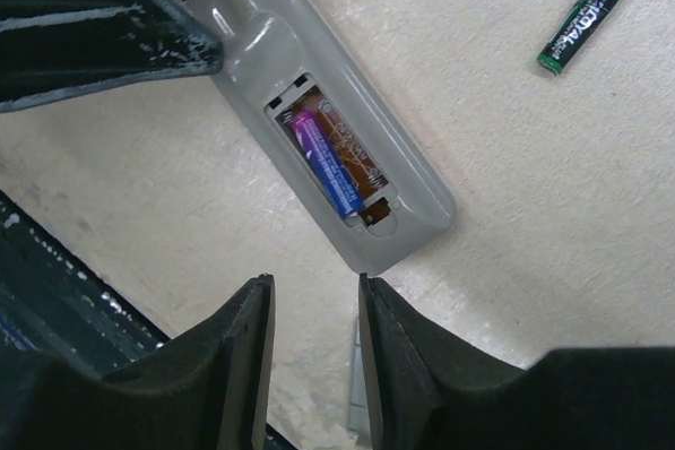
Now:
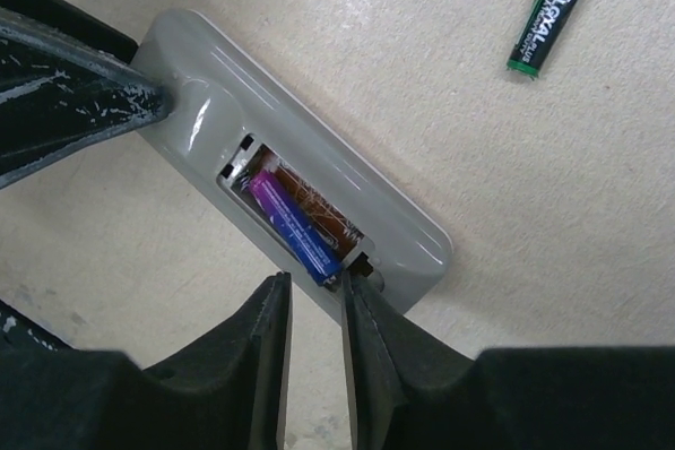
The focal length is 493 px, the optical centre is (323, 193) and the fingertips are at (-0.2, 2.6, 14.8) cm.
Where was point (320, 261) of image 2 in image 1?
[348, 196]
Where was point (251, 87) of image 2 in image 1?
[314, 31]
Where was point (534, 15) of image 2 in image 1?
[568, 21]
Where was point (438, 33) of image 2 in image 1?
[483, 21]
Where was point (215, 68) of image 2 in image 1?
[285, 6]
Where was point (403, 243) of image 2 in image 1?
[420, 194]
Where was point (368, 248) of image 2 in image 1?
[390, 193]
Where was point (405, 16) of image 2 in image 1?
[458, 1]
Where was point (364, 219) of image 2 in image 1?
[391, 167]
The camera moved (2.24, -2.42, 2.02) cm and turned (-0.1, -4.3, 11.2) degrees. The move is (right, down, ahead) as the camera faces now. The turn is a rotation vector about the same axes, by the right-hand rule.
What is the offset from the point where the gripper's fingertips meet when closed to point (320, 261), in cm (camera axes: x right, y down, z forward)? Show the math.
Same point in image 1: (348, 196)
Lens distortion: small
With the camera's turn undone = (348, 196) rotated by (0.1, 4.3, -11.2) degrees = (385, 187)
Shift in y = 187 - 261 = -74 px
Pixels from centre = 187 - 193 = -6 px
Depth = (focal length × move down - pixels from centre × move ahead) / shift = (493 × (-2.42) - (-6) × 2.02) / (-74) = (-1193.06 - (-12.12)) / (-74) = -1180.94 / (-74) = 16.0 cm
Right of the camera = (x - centre x) × depth / focal length = (320 - 323) × 16.0 / 493 = -0.1 cm
Down from the camera = (y - centre y) × depth / focal length = (261 - 193) × 16.0 / 493 = 2.2 cm
From the fingertips = (right, down, depth) - fingertips = (-0.1, 2.2, 16.0) - (-0.2, 2.6, 14.8) = (0.1, -0.4, 1.2) cm
Between the fingers? maybe
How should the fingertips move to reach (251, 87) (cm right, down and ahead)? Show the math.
Same point in image 1: (314, 31)
Lens distortion: small
With the camera's turn undone = (314, 31) rotated by (0.1, 4.3, -11.2) degrees = (319, 31)
Shift in x = 319 - 251 = 68 px
Pixels from centre = 319 - 323 = -4 px
Depth = (focal length × move right - pixels from centre × move ahead) / shift = (493 × 2.24 - (-4) × 2.02) / 68 = (1104.32 - (-8.08)) / 68 = 1112.4 / 68 = 16.4 cm
Right of the camera = (x - centre x) × depth / focal length = (251 - 323) × 16.4 / 493 = -2.4 cm
Down from the camera = (y - centre y) × depth / focal length = (87 - 193) × 16.4 / 493 = -3.5 cm
From the fingertips = (right, down, depth) - fingertips = (-2.4, -3.5, 16.4) - (-0.2, 2.6, 14.8) = (-2.2, -6.1, 1.6) cm
Between the fingers? no
